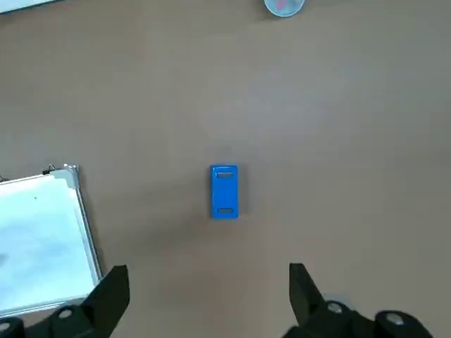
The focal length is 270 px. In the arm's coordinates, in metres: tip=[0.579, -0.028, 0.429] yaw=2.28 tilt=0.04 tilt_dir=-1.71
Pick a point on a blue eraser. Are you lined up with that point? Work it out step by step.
Blue eraser: at (224, 174)
Spot straight below the gripper: (228, 181)
Gap right in the picture: about -0.007 m
Gap up in the picture: about 0.014 m
Picture right, in the arm's axes = (cos(yaw), sin(yaw)) = (cos(2.28), sin(2.28)) = (-0.651, 0.759)
Picture up, in the arm's axes = (-sin(yaw), cos(yaw)) = (-0.759, -0.651)
Move = gap right * picture right + gap up * picture up = -0.007 * (-0.651, 0.759) + 0.014 * (-0.759, -0.651) = (-0.006, -0.014) m
Goal = tip + move = (0.579, -0.028) + (-0.006, -0.014) = (0.573, -0.042) m
Length of the move = sqrt((-0.006)^2 + (-0.014)^2) = 0.015 m
Lined up (within 0.02 m)? 0.015 < 0.02, so yes
